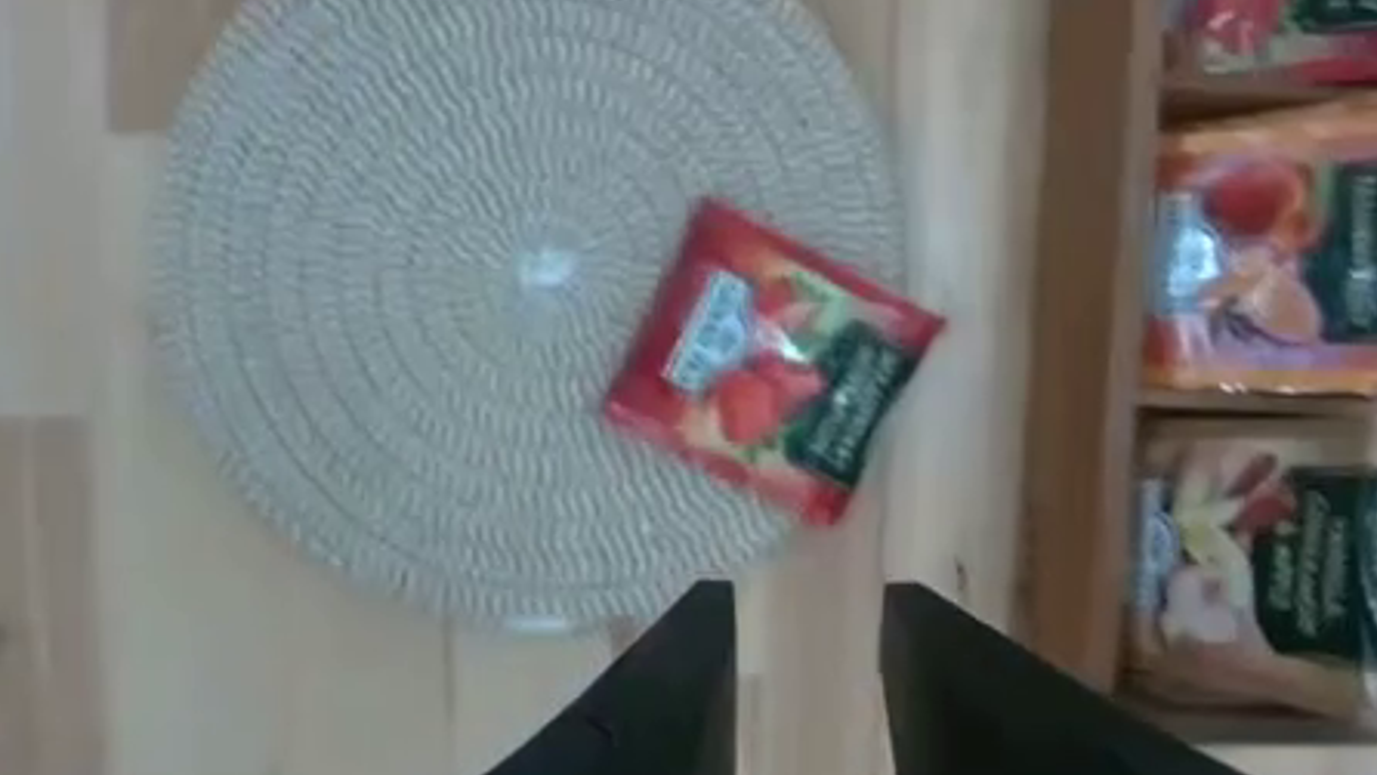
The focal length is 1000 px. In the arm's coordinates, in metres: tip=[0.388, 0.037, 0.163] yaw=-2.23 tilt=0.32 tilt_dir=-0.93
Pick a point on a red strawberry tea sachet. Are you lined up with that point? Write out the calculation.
Red strawberry tea sachet: at (782, 347)
Where the gripper would land: (700, 479)
Offset right in the image ≈ 0.022 m
Offset up in the image ≈ 0.036 m
Image right, in the arm's axes = (cos(yaw), sin(yaw)) = (cos(-2.23), sin(-2.23)) = (-0.612, -0.790)
Image up, in the arm's axes = (-sin(yaw), cos(yaw)) = (0.790, -0.612)
Move = offset right × image right + offset up × image up = 0.022 × (-0.612, -0.790) + 0.036 × (0.790, -0.612) = (0.015, -0.039) m
Target = tip + move = (0.388, 0.037) + (0.015, -0.039) = (0.403, -0.002) m
Length of the move = √(0.015² + (-0.039)²) = 0.042 m
Lined up (within 0.02 m)? 0.042 ≥ 0.02, so no
